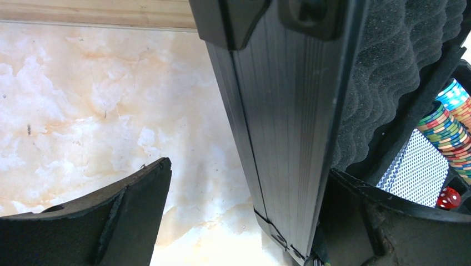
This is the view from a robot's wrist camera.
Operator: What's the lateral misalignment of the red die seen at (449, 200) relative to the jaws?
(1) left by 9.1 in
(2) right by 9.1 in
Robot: (2)
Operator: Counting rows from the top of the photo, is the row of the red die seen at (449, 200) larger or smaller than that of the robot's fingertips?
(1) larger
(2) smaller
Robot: (1)
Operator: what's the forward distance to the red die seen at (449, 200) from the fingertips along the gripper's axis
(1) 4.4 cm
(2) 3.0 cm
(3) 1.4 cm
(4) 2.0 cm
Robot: (2)
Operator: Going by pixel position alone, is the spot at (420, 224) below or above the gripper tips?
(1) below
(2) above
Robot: (1)
